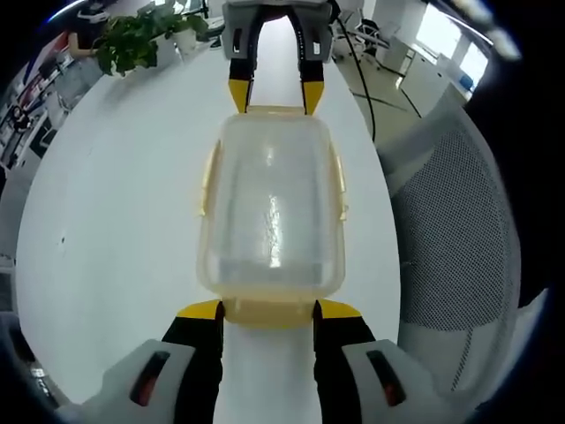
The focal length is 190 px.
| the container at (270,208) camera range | 192 millimetres |
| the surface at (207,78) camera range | 337 millimetres |
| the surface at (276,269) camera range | 174 millimetres |
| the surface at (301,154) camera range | 212 millimetres |
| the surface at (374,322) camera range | 180 millimetres |
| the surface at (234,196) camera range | 190 millimetres |
